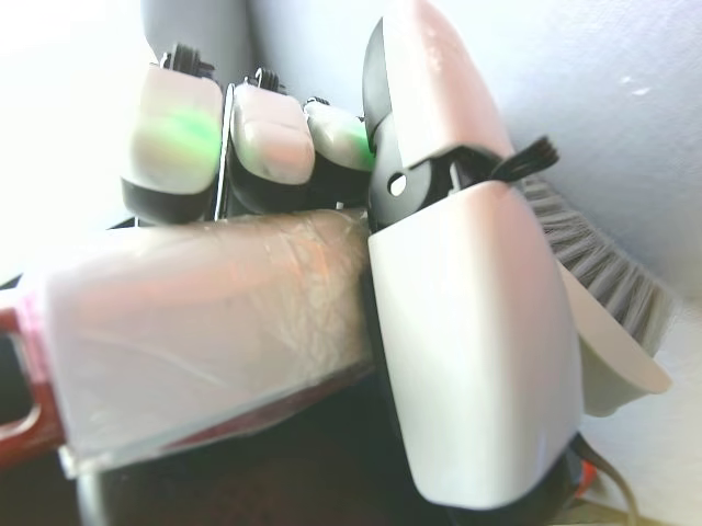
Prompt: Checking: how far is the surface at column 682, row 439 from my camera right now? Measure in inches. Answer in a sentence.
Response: The distance between the lens and the surface at column 682, row 439 is 8 inches.

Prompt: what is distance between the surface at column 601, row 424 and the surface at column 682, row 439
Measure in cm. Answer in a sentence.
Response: The vector from the surface at column 601, row 424 to the surface at column 682, row 439 has a length of 6 centimetres.

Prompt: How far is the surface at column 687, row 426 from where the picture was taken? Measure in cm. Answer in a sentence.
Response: Along the camera's viewing axis, the surface at column 687, row 426 is 20 centimetres out.

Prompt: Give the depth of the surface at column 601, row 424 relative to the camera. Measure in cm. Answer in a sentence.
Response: From where the picture was taken, the surface at column 601, row 424 is about 27 centimetres away.

